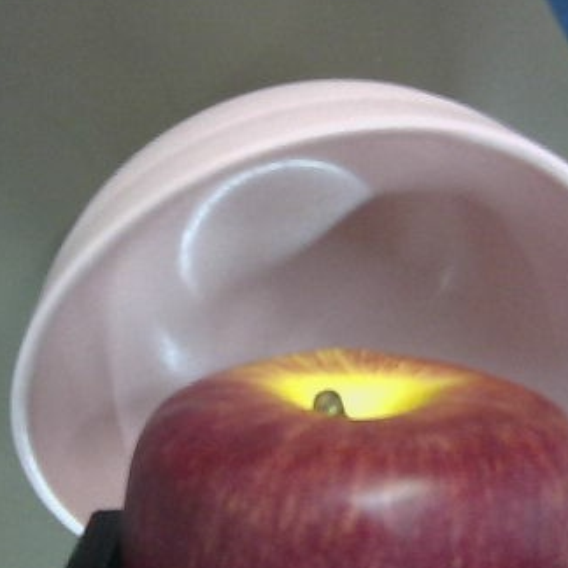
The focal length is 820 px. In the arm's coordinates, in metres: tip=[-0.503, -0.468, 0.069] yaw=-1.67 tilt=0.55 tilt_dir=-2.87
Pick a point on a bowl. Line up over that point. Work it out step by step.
Bowl: pixel (290, 235)
Where the gripper would land: (271, 308)
Gap right in the image ≈ 0.006 m
Gap up in the image ≈ 0.023 m
Image right, in the arm's axes = (cos(yaw), sin(yaw)) = (cos(-1.67), sin(-1.67)) = (-0.099, -0.995)
Image up, in the arm's axes = (-sin(yaw), cos(yaw)) = (0.995, -0.099)
Move = gap right * image right + gap up * image up = 0.006 * (-0.099, -0.995) + 0.023 * (0.995, -0.099) = (0.022, -0.008) m
Target = tip + move = (-0.503, -0.468) + (0.022, -0.008) = (-0.481, -0.476) m
Length of the move = sqrt(0.022^2 + (-0.008)^2) = 0.023 m
Lined up to begin with (within 0.02 m)? 0.023 >= 0.02, so no
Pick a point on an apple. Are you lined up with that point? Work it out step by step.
Apple: pixel (362, 553)
Where the gripper would land: (271, 308)
Gap right in the image ≈ -0.006 m (measured in the arm's xy plane; from this camera angle, the point appears right of the landing spot)
Gap up in the image ≈ 0.043 m (measured in the arm's xy plane; from this camera angle, the point appears below the landing spot)
Image right, in the arm's axes = (cos(yaw), sin(yaw)) = (cos(-1.67), sin(-1.67)) = (-0.099, -0.995)
Image up, in the arm's axes = (-sin(yaw), cos(yaw)) = (0.995, -0.099)
Move = gap right * image right + gap up * image up = -0.006 * (-0.099, -0.995) + 0.043 * (0.995, -0.099) = (0.043, 0.002) m
Target = tip + move = (-0.503, -0.468) + (0.043, 0.002) = (-0.460, -0.466) m
Length of the move = sqrt(0.043^2 + 0.002^2) = 0.043 m
Lined up (within 0.02 m)? 0.043 >= 0.02, so no
